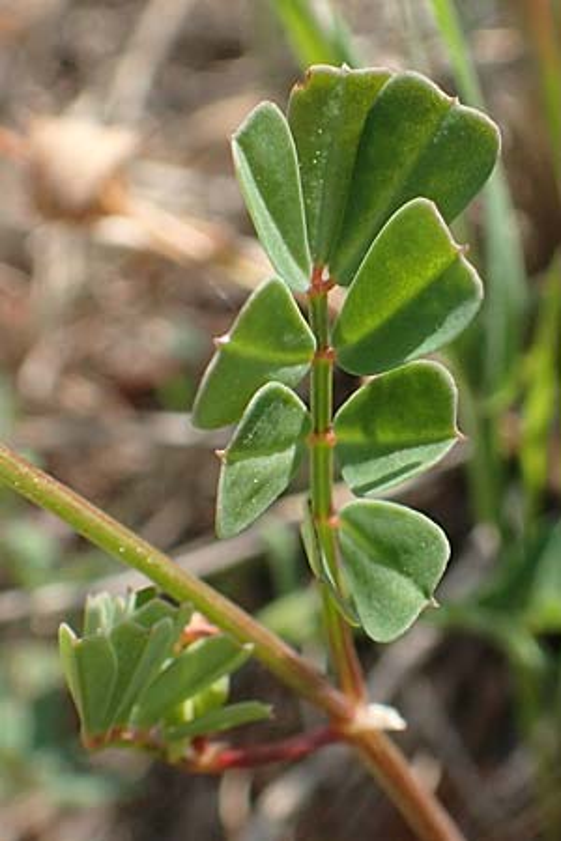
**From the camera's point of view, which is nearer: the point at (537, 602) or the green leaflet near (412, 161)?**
The green leaflet near (412, 161).

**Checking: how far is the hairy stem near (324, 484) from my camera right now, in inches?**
Approx. 3.9 inches.

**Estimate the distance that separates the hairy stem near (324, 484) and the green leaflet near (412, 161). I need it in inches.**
Approx. 0.5 inches.

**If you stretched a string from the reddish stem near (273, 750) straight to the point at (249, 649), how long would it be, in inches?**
Approx. 0.4 inches.

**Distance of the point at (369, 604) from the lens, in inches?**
Approx. 3.7 inches.

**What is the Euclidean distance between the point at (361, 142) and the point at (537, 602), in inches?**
Approx. 2.0 inches.

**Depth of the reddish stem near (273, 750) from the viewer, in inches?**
Approx. 4.2 inches.

